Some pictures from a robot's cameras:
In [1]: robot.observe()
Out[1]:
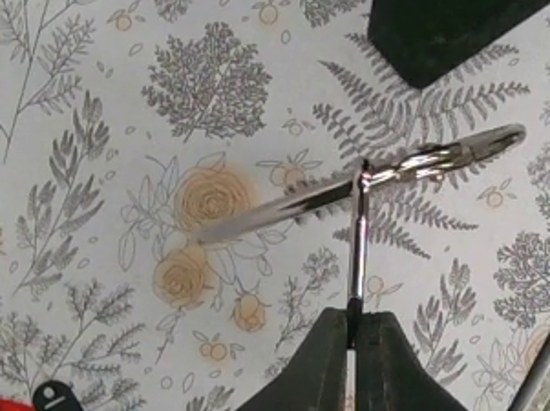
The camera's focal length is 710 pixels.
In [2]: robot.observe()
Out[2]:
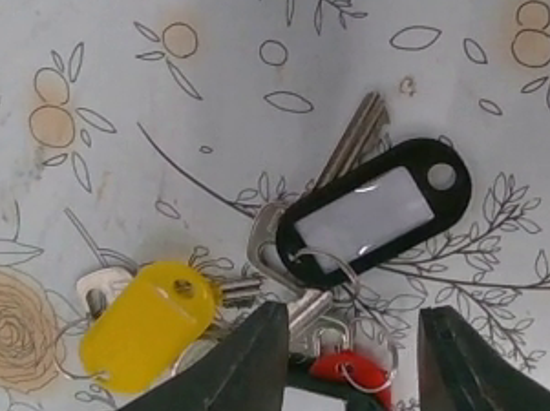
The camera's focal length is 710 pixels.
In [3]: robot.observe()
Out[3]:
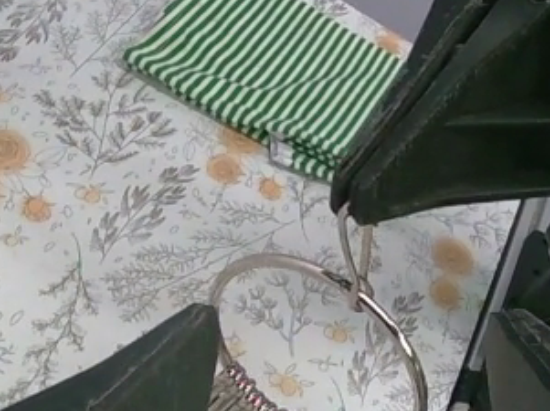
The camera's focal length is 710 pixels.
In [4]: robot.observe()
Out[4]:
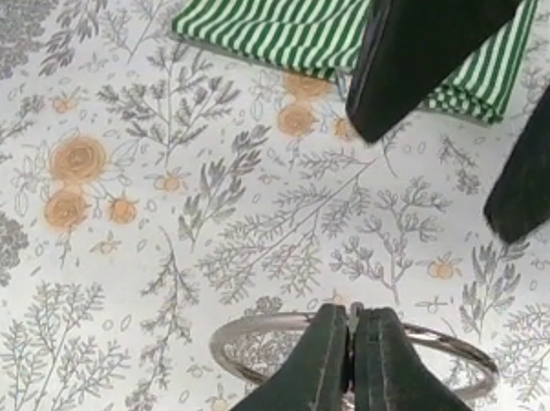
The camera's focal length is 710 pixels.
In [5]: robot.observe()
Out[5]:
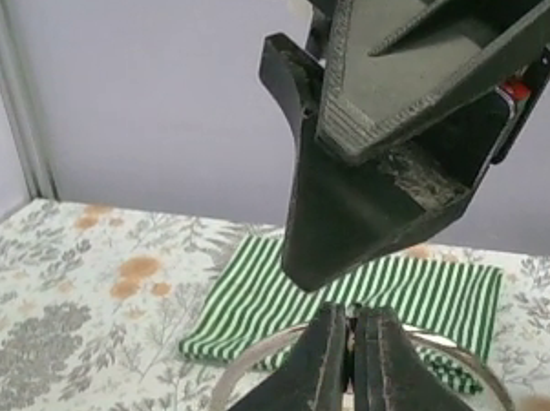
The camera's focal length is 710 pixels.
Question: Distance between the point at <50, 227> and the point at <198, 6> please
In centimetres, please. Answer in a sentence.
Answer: In the real scene, the point at <50, 227> and the point at <198, 6> are separated by 32.2 cm, point to point.

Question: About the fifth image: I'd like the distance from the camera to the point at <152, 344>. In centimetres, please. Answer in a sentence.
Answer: Looking through the camera, the point at <152, 344> is about 67.2 cm away.

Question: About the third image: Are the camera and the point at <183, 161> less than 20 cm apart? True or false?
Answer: false

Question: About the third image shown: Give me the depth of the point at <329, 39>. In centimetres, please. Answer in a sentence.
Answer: The depth at the point at <329, 39> is 68.7 cm.

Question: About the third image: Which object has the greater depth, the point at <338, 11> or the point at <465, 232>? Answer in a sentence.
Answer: Seen from the camera, of the point at <338, 11> and the point at <465, 232> the further one is the point at <338, 11>.

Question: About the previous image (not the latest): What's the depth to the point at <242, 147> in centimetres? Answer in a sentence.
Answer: The distance from the camera to the point at <242, 147> is 53.1 cm.

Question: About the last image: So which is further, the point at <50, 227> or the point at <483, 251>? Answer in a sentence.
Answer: Depth comparison of the point at <50, 227> and the point at <483, 251>: the farther is the point at <50, 227>.

